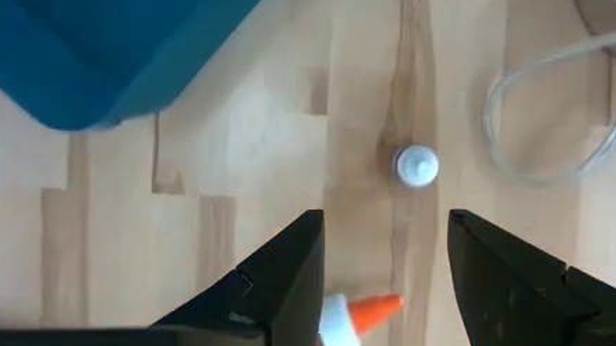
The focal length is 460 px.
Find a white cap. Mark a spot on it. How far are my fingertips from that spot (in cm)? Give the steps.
Where the fingertips would meet: at (396, 236), depth ≈ 10.9 cm
White cap: at (415, 161), depth ≈ 19.3 cm
Forward = object depth - fingertip depth = 19.3 - 10.9 = 8.4 cm
Right of the fingertips ≈ 1.6 cm
Down from the fingertips ≈ -1.7 cm
Straight-line distance = √(forward² + right² + down²) = √(8.4² + 1.6² + (-1.7)²) = 8.7 cm
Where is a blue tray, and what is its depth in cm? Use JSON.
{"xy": [90, 31], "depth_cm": 22.9}
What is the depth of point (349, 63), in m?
0.232
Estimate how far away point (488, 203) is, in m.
0.234
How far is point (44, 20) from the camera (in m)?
0.229
